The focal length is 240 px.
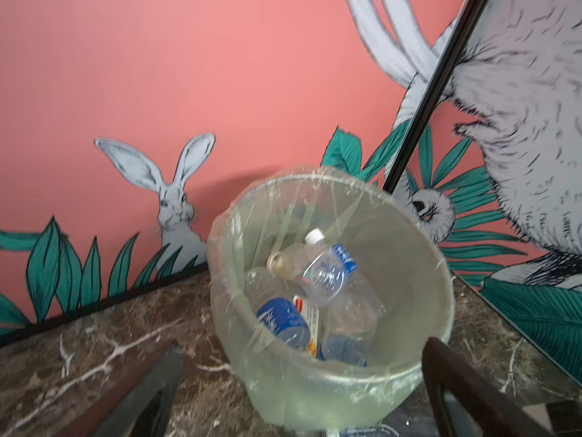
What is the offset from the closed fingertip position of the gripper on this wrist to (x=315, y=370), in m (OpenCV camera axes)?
(0.016, 0.055, 0.085)

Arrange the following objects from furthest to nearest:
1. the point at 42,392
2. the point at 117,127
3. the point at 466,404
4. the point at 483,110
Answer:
1. the point at 483,110
2. the point at 42,392
3. the point at 117,127
4. the point at 466,404

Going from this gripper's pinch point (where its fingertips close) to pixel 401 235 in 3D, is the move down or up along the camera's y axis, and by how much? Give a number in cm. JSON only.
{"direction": "up", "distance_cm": 2.7}

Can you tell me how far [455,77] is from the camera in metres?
0.602

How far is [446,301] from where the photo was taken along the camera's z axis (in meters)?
0.248

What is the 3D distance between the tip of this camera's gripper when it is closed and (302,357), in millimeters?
105

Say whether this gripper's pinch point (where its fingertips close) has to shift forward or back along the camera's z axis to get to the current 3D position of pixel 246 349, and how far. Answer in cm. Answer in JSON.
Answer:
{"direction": "forward", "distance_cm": 9.7}

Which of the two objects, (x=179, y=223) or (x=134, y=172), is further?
(x=179, y=223)

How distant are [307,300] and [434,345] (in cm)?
29.7

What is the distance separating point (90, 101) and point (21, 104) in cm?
6.3

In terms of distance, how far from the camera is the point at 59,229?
0.388m

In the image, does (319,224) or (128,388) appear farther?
(319,224)

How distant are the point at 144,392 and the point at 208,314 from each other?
0.450 meters

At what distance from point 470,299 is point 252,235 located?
0.598 metres

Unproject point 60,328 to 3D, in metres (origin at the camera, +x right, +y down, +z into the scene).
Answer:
(-0.393, 0.175, 0.439)

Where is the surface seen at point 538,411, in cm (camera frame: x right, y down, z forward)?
(22.2, 16.1, 21.6)

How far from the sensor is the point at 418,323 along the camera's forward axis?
28.0 centimetres

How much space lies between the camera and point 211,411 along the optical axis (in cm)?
39.0

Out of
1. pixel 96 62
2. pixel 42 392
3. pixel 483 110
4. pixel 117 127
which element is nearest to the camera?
pixel 96 62

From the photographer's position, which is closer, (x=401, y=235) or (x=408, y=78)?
(x=401, y=235)

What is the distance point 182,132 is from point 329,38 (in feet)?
0.993

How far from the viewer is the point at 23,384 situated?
0.382 metres

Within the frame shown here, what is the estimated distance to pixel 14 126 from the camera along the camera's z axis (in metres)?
0.295

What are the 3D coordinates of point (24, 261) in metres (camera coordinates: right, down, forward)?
(-0.402, 0.061, 0.388)

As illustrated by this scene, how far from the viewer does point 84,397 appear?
1.252 ft

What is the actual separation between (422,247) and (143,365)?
1.024 feet

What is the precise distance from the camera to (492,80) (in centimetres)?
53.9
